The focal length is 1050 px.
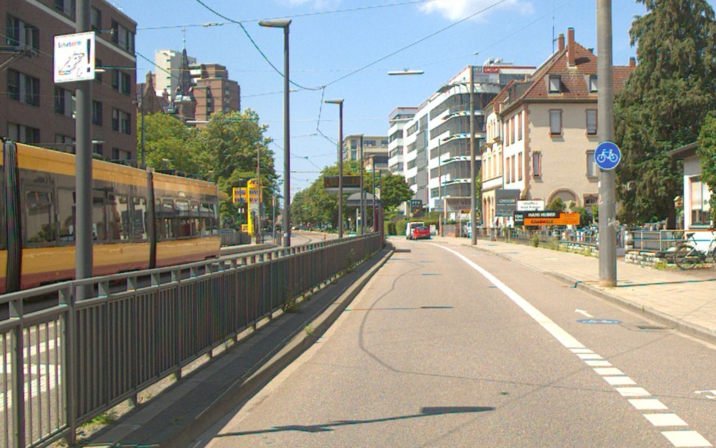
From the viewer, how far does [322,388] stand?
9.85 m

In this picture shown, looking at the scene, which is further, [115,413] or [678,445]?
[115,413]

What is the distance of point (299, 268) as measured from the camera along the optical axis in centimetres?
1852

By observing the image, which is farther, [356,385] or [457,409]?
[356,385]

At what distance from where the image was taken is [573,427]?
754cm

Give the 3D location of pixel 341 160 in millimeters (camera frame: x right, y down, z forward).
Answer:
(-453, -1723, 30237)

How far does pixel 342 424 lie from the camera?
808 centimetres

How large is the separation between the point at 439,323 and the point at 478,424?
8685 mm

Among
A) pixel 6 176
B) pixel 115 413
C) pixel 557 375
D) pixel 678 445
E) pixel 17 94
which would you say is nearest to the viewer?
pixel 678 445

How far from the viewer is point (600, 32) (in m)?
23.6

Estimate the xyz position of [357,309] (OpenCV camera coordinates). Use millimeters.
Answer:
(-6, 1464, 18966)

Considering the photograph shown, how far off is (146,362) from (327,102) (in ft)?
73.2

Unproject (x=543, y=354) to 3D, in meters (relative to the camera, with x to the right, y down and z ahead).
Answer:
(2.15, 1.44, 12.09)

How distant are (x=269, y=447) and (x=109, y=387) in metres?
1.14

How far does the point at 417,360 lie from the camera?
11.7m

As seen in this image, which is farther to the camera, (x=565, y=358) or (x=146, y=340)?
(x=565, y=358)

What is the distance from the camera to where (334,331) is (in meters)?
15.1

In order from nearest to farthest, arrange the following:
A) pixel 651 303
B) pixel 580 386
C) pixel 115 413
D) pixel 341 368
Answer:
pixel 115 413 < pixel 580 386 < pixel 341 368 < pixel 651 303

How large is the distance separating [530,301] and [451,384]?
37.9 feet

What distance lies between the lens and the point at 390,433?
7.58 metres

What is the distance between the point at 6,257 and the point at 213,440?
1543cm

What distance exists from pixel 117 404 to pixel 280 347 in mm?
4667

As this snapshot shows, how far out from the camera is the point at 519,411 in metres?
8.32
